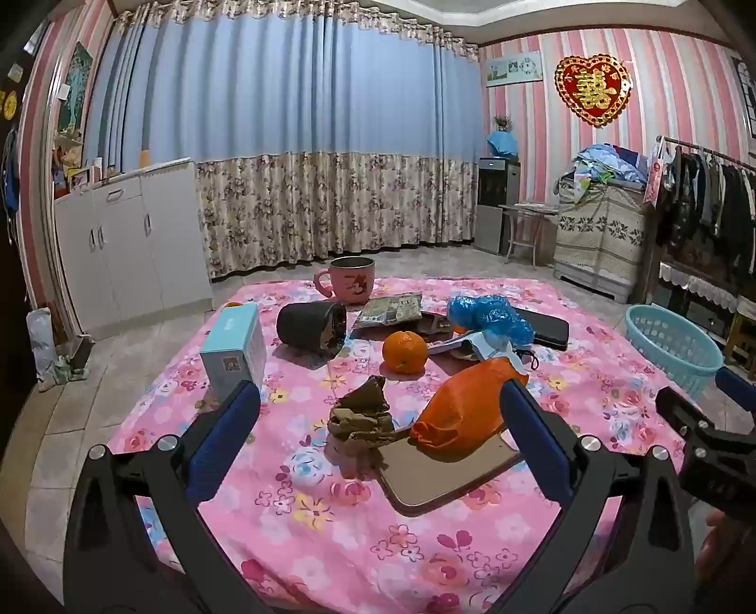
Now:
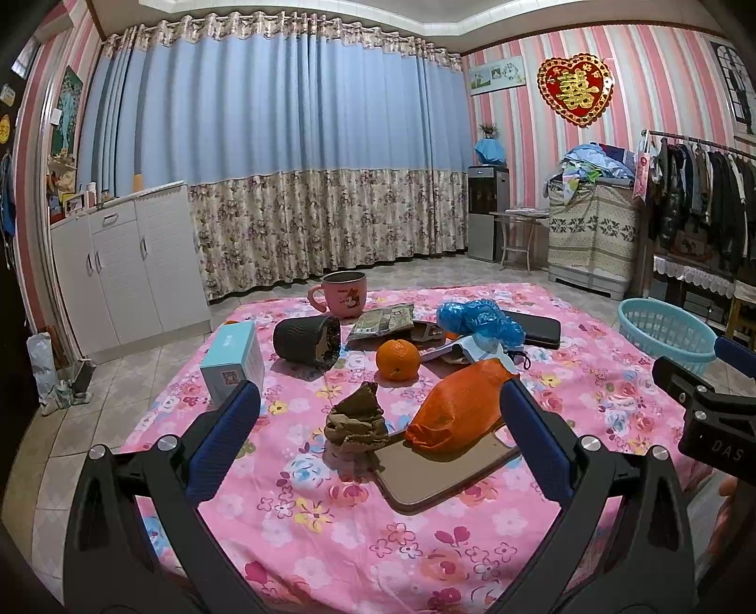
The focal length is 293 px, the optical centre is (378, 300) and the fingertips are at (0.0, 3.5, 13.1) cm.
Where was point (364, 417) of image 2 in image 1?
[369, 412]
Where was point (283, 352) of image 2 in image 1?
[286, 337]
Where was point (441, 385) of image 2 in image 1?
[450, 382]
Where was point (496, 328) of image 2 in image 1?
[506, 326]
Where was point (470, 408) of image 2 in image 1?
[478, 408]
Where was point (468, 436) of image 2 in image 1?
[474, 436]
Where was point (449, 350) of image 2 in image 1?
[458, 345]
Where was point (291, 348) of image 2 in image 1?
[295, 334]
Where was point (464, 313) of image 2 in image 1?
[475, 308]
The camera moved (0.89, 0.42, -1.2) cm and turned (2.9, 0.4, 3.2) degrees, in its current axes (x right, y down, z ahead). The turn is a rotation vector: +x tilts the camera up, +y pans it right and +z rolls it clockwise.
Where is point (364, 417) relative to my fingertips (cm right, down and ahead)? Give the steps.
Same point in image 1: (369, 412)
Lens distortion: too large to triangulate
Depth ≈ 23.6 cm
Right of the camera ≈ -1.2 cm
Down from the camera ≈ 10.0 cm
From the fingertips = (right, down, depth) − fingertips = (-1.2, 10.0, 23.6) − (0.0, 3.5, 13.1) = (-1.2, 6.5, 10.5) cm
Would closing now pinch that exact spot? no
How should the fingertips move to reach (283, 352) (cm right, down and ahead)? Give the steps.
Same point in image 1: (286, 337)
Lens distortion: small
With the camera's turn undone = (286, 337) rotated by (-2.9, -0.4, -3.2) degrees = (286, 357)
Parallax in y = 357 − 352 = 5 px, too small to triangulate
Depth ≈ 36.6 cm
Right of the camera ≈ -12.4 cm
Down from the camera ≈ 6.8 cm
From the fingertips = (right, down, depth) − fingertips = (-12.4, 6.8, 36.6) − (0.0, 3.5, 13.1) = (-12.4, 3.3, 23.5) cm
Would closing now pinch that exact spot? no
